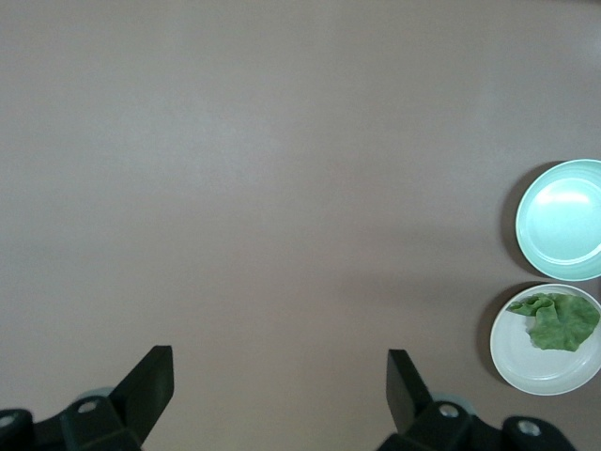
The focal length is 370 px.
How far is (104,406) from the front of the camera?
0.348 feet

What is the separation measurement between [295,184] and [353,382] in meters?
0.373

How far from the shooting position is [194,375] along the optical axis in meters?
0.672

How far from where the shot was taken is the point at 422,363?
65.2cm

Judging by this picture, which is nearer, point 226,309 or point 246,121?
point 246,121

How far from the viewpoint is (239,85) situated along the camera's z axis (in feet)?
1.982

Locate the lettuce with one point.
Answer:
(560, 319)

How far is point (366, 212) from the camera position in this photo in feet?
2.041

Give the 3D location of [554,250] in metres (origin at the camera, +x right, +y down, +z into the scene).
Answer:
(0.424, 0.035, 0.609)

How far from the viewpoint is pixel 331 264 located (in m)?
0.635

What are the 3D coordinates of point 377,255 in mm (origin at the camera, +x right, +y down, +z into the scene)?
(129, 44, 630)

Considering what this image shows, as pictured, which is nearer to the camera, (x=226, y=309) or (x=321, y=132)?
(x=321, y=132)

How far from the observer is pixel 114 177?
631 mm

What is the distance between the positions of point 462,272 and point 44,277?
0.750 metres

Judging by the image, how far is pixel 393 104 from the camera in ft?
1.965

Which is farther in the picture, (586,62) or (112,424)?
(586,62)

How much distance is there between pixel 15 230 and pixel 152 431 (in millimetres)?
451

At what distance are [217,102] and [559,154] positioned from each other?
576mm
